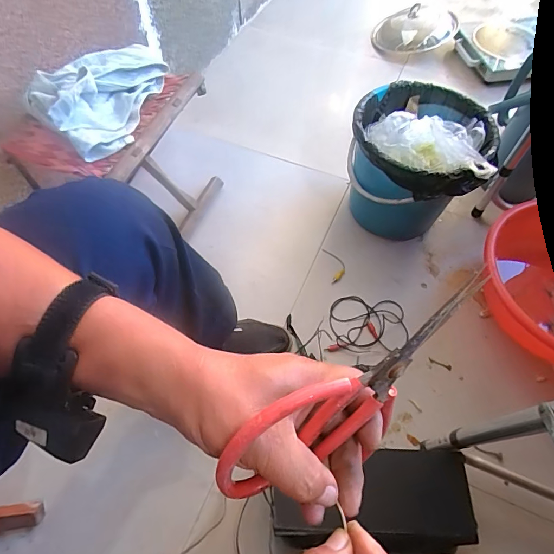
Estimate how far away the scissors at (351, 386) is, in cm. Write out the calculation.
Edge pixels: (222, 452), (485, 282)
Actual size parallel to the image plane ≈ 19.0 cm
Size in pixels = √((485 − 222)² + (452 − 282)²) = 313 px
Focal length ≈ 380 px
Depth = focal length × actual size ÷ size in pixels = 380 × 19.0 ÷ 313 = 23.1 cm
